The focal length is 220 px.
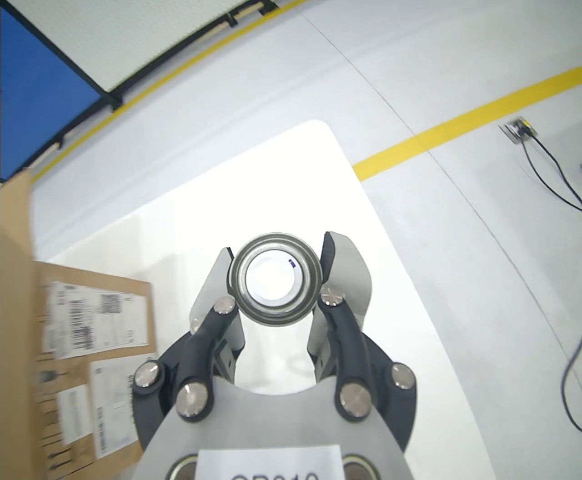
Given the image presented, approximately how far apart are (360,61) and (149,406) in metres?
1.637

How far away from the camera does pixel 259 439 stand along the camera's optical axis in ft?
0.176

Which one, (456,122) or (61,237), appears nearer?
(456,122)

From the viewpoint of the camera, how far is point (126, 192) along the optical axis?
144.1cm

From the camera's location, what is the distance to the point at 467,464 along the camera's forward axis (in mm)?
188

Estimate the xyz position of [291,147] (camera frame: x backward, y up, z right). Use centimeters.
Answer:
(-34.9, 14.9, 1.3)

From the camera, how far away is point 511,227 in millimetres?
747

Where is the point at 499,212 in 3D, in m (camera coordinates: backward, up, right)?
(-0.773, 0.106, 0.815)

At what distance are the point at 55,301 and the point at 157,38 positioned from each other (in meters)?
2.280

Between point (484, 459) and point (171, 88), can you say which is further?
point (171, 88)

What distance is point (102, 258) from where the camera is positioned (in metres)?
0.407

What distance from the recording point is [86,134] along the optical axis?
1879 mm

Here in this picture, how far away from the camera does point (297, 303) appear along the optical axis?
0.324 ft

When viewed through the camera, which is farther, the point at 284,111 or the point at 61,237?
the point at 61,237

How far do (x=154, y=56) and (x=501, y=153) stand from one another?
2.458 m

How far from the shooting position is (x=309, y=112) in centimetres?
118.9

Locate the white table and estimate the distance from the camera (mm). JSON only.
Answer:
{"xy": [295, 182], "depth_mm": 329}

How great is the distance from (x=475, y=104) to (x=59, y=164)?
3043 millimetres

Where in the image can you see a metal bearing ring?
(276,285)
